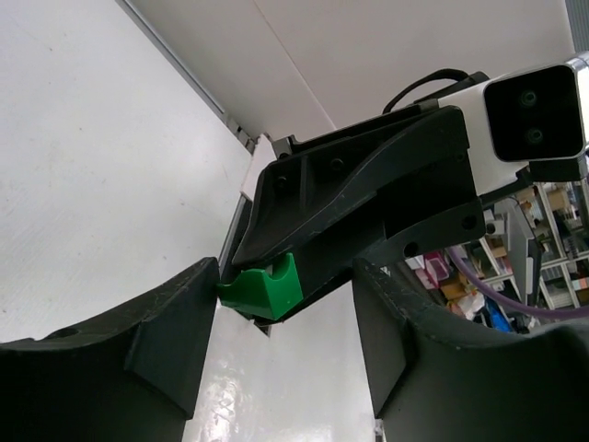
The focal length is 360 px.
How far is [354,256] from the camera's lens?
0.516 feet

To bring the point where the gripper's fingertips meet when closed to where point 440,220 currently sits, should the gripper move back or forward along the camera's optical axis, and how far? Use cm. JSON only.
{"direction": "forward", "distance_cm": 2.7}

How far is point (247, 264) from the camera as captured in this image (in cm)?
12.9

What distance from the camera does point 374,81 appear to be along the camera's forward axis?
0.66m

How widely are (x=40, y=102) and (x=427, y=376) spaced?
44.8 cm

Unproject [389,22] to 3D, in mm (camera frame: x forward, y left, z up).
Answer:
(593, -154, 338)

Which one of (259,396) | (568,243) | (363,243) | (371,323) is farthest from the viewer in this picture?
(568,243)

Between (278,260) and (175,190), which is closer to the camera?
(278,260)

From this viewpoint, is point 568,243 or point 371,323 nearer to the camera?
point 371,323

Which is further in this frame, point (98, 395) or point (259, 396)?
point (259, 396)

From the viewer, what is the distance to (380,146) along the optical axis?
16.0cm

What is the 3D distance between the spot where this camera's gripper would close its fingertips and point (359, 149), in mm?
72

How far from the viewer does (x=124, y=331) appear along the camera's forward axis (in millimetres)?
77

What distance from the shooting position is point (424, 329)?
0.07m

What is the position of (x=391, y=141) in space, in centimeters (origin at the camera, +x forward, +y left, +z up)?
(15.9, -4.2, 3.8)

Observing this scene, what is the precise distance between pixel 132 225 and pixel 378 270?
0.36 m

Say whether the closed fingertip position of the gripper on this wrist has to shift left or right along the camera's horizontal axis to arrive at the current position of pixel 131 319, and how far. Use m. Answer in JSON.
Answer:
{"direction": "left", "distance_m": 0.033}

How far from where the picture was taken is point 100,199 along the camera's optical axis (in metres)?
0.39

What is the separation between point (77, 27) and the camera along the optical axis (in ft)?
1.47

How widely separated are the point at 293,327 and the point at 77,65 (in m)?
0.47

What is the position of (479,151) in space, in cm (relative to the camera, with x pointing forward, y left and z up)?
(18.1, -9.2, 3.8)

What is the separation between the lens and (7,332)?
0.28 meters

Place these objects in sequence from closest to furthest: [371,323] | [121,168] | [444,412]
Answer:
[444,412] → [371,323] → [121,168]

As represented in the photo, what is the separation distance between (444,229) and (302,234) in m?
0.08

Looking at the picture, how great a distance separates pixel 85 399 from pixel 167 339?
3.6 cm

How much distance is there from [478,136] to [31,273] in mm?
355

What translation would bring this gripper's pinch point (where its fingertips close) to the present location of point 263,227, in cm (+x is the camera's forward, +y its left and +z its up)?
(0.2, 0.8, 1.5)
